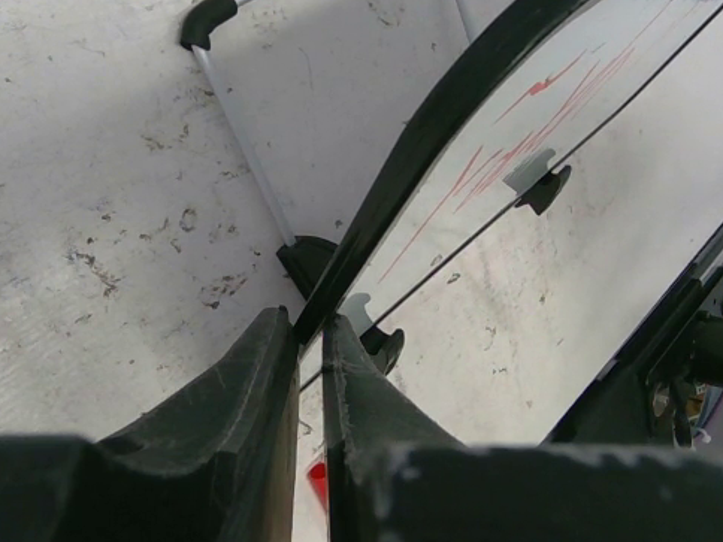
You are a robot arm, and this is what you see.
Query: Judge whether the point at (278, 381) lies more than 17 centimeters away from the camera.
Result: no
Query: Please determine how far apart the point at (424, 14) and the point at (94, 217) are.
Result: around 19.0 centimeters
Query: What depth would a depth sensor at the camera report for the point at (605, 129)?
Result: around 45.4 centimeters
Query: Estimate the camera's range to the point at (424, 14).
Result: around 31.4 centimeters
